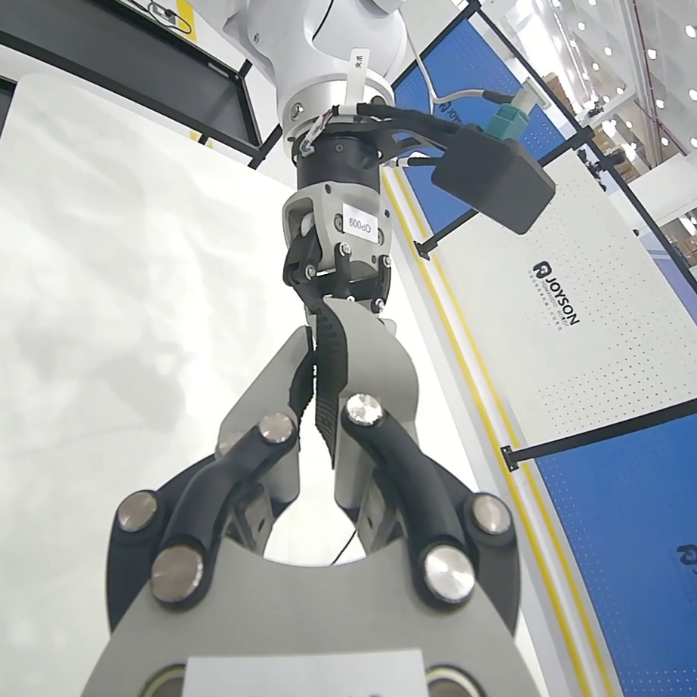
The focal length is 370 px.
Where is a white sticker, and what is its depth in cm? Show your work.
Location: (358, 678)
Endpoints: (184, 678), (425, 678)
Span in the image = 425 - 184 = 241 px
Physical span: about 3.2 cm
Depth = focal length * physical span / span in the image = 370 * 3.2 / 241 = 4.9 cm
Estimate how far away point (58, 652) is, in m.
0.184
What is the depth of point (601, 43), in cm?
437.9
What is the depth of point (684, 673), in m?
1.317
